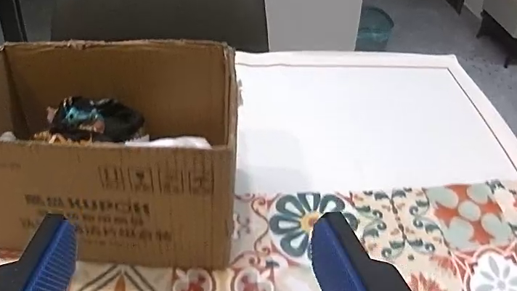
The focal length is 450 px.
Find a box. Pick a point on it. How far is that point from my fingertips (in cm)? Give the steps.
Where the fingertips would meet: pixel (196, 225), depth ≈ 12.9 cm
Box: pixel (155, 206), depth ≈ 32.9 cm
Forward = object depth - fingertip depth = 32.9 - 12.9 = 20.0 cm
Right of the fingertips ≈ -2.9 cm
Down from the fingertips ≈ 4.1 cm
Straight-line distance = √(forward² + right² + down²) = √(20.0² + (-2.9)² + 4.1²) = 20.6 cm
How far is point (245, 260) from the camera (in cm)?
39.2
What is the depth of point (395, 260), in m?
0.377
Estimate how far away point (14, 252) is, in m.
0.396
